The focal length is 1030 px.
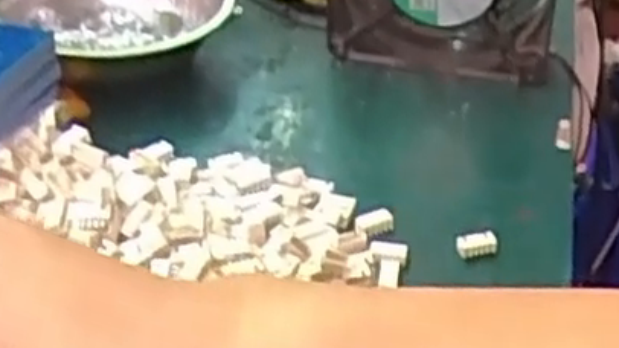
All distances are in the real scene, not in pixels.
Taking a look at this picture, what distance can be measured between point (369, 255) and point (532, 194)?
0.302 feet

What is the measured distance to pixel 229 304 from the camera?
0.301 m

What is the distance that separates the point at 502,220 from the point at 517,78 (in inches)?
5.23

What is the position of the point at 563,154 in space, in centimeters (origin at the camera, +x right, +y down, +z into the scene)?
(12.4, -0.9, 49.7)

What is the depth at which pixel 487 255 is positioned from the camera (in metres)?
0.430

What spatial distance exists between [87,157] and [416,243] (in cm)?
14.1

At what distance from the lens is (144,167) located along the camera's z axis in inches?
18.24

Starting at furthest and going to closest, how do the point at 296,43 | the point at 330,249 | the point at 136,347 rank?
the point at 296,43, the point at 330,249, the point at 136,347

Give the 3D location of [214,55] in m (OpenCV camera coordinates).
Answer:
(-0.053, -0.067, 0.583)

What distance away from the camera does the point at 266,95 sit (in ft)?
1.780

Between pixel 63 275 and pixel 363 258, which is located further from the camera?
pixel 363 258

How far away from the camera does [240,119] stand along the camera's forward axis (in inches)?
20.37

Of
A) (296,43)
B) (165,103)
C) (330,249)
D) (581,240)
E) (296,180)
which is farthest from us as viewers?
(581,240)

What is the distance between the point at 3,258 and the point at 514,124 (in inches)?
12.37

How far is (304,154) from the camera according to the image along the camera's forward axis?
491 millimetres

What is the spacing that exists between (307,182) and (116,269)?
0.542ft

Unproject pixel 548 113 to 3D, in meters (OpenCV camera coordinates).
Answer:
(0.125, -0.031, 0.530)

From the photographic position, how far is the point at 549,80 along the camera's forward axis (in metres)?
0.545

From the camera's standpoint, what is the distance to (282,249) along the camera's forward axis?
16.09 inches

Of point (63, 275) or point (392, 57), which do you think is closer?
point (63, 275)

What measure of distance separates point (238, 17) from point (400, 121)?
0.153m

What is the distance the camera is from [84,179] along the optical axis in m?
0.419

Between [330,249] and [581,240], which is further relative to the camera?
[581,240]
